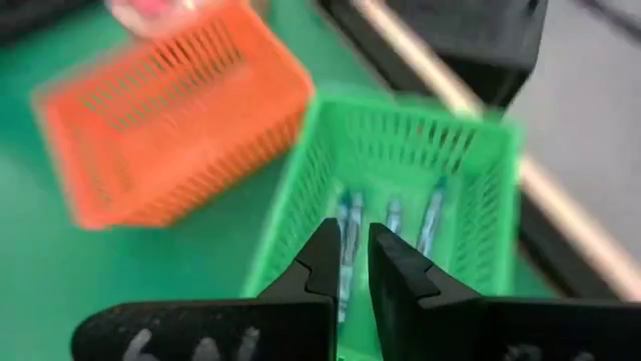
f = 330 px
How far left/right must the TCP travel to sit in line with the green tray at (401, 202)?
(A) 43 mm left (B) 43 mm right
B

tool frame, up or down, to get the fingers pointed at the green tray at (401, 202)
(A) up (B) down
B

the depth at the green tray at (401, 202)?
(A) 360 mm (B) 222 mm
B

